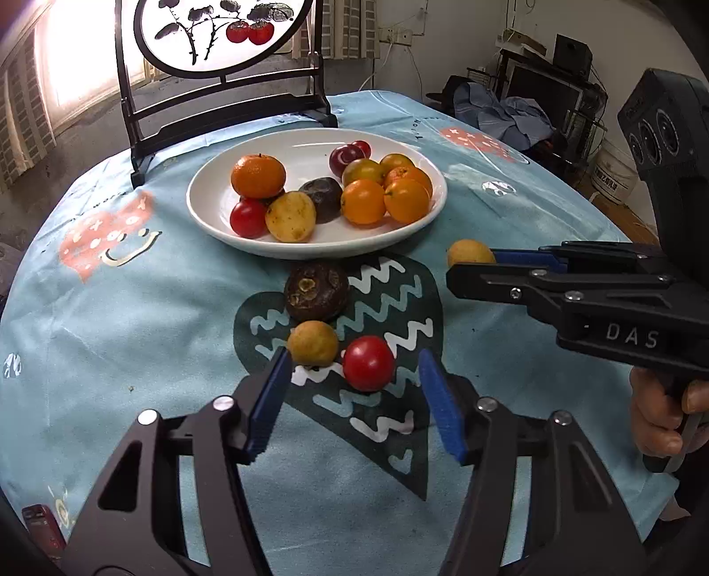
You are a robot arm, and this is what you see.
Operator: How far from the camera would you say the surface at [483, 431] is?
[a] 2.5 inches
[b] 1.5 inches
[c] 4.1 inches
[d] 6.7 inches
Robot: [a]
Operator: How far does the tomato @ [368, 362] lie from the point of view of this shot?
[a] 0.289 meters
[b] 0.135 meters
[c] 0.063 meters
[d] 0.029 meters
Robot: [b]
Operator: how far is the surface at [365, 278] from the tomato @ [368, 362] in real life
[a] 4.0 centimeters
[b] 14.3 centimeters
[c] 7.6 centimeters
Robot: [c]
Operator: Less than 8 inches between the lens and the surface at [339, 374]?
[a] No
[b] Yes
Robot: [b]
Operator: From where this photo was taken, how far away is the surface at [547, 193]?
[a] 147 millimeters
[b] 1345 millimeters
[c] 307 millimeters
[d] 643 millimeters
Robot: [c]
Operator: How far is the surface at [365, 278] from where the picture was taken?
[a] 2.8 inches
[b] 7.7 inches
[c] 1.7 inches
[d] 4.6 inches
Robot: [b]
